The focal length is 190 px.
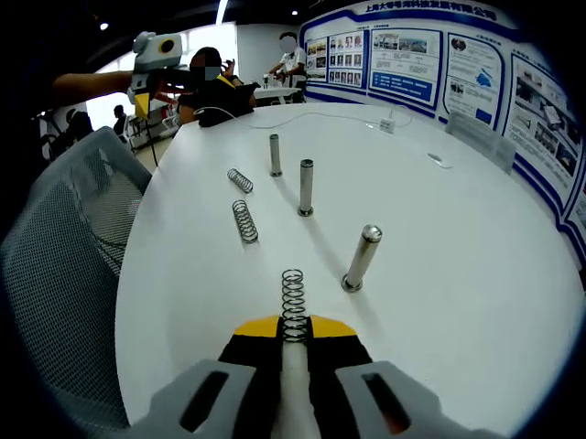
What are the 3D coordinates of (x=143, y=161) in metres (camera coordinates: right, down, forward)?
(-2.769, -1.180, 2.531)

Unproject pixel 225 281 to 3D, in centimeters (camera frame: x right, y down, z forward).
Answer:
(-5.7, 4.4, 14.3)

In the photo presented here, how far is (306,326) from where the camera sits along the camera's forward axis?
112 mm

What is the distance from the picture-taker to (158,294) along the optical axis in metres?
0.13

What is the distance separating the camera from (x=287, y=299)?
0.13m

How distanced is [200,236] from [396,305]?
188mm

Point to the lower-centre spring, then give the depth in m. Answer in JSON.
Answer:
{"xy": [293, 296], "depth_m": 0.135}

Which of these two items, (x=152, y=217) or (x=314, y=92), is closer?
(x=152, y=217)

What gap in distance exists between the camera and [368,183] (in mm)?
249

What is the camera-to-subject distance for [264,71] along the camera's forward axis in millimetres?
3372

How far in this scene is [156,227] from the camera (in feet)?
0.62

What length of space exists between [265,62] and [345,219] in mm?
4908

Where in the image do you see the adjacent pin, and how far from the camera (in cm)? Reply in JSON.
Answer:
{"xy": [359, 259], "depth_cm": 11.3}

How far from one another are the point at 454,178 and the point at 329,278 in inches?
14.01

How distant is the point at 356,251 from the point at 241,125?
0.53m

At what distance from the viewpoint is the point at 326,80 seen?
303.5 cm

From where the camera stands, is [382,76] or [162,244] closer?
[162,244]

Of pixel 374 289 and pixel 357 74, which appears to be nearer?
pixel 374 289

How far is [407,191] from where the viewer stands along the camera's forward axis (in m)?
0.24
